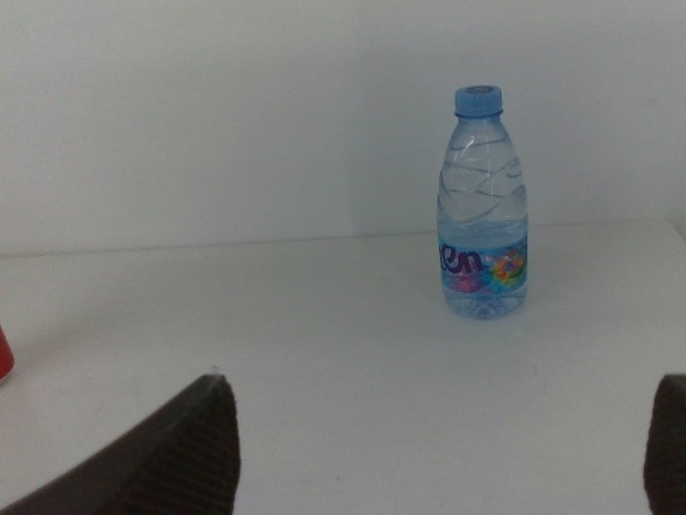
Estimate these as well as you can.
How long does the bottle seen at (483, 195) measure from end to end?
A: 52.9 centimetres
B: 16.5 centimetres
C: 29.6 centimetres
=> B: 16.5 centimetres
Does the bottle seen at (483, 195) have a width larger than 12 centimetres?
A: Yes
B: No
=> B: No
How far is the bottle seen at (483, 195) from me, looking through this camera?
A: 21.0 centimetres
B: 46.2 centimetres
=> B: 46.2 centimetres
